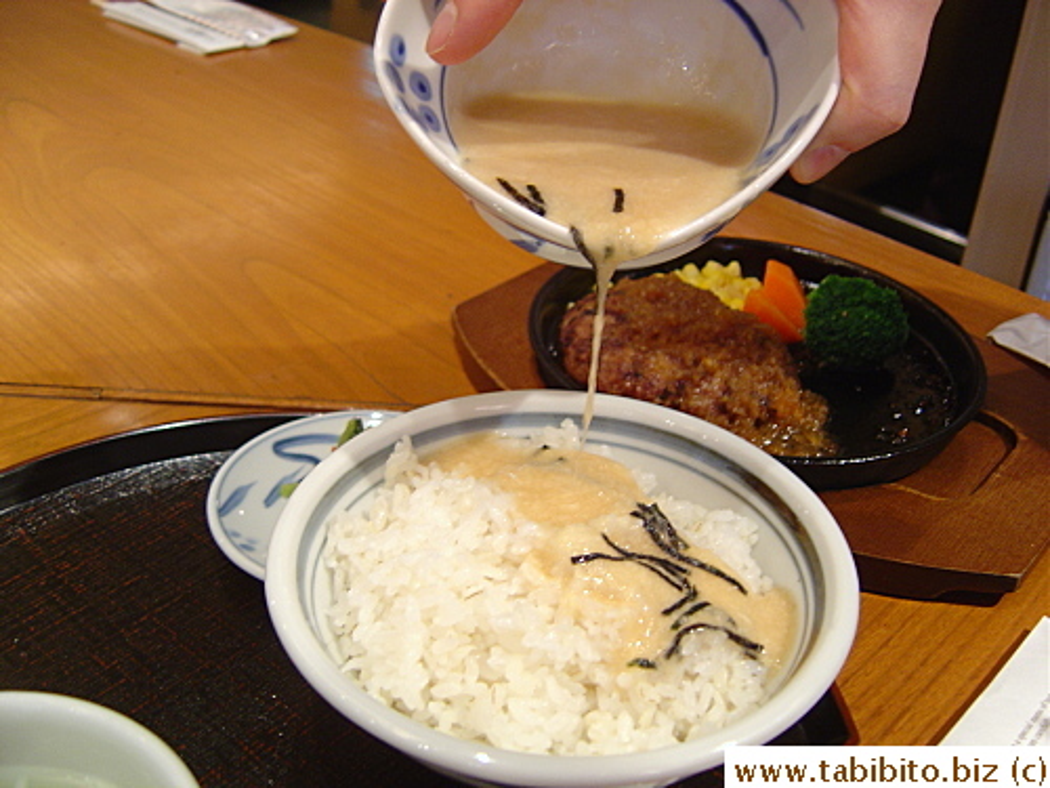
The small white dish at (x=271, y=482) or the point at (x=788, y=587), farther from camera?

the small white dish at (x=271, y=482)

Could you tell me how far apart the small white dish at (x=271, y=482) and the carrot slice at (x=786, y=293) really are (cm)? Roughly is fine.

24cm

How far is the broccoli floret from where the picture was taken (cm)? Roughly is fine.

54cm

Using depth, how far is the hamburger steak at (x=698, y=362) from the cooked white rice at (x=511, y=625) (cm)? Roughly is fine.

19cm

Depth comparison between the hamburger steak and the cooked white rice: which is farther?

the hamburger steak

Can you measure the broccoli floret at (x=853, y=322) to the point at (x=339, y=227) (cm)? Roughly is fine.

25cm

